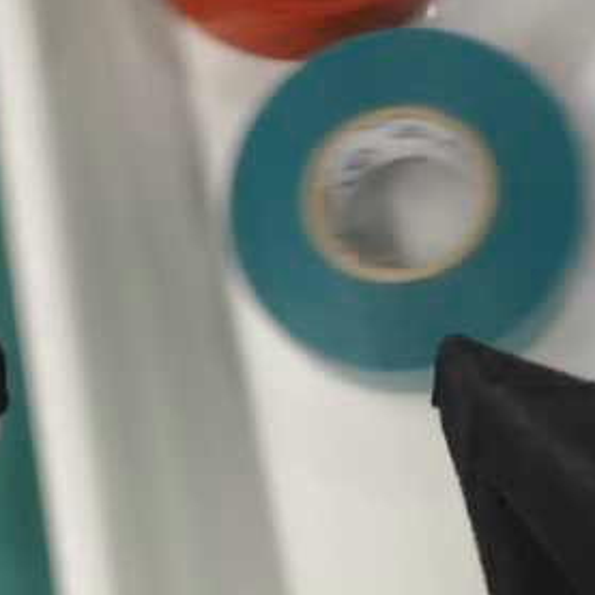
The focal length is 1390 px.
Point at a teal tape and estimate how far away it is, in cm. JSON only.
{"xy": [376, 325], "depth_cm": 27.4}
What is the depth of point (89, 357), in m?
0.253
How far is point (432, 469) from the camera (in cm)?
28.4
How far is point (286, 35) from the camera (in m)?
0.306
